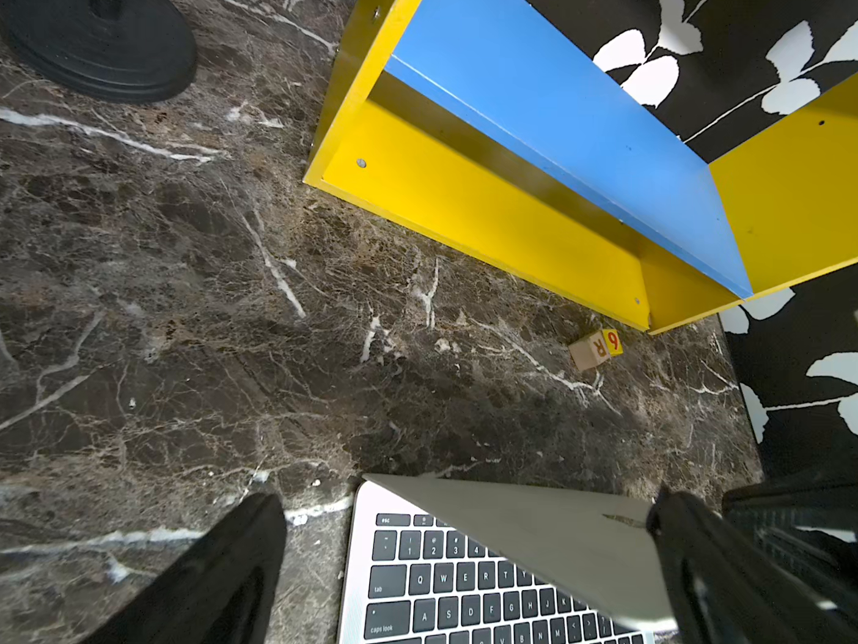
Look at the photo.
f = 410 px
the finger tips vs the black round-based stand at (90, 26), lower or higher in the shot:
lower
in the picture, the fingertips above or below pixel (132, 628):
above
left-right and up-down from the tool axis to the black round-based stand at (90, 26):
25.3 cm to the left and 10.4 cm up
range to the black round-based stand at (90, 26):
27.5 cm
